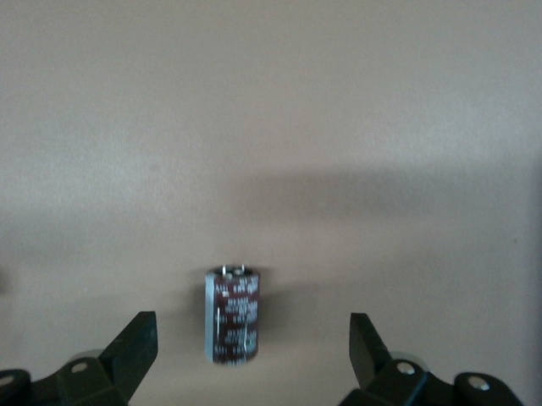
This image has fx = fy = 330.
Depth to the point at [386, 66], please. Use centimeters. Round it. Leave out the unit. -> 19
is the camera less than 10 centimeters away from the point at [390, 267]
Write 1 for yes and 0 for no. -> 0
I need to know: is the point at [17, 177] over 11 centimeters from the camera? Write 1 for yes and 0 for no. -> 1
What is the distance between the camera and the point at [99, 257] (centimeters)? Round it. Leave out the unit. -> 19
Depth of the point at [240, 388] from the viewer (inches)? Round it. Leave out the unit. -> 8
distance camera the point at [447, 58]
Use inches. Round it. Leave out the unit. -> 8
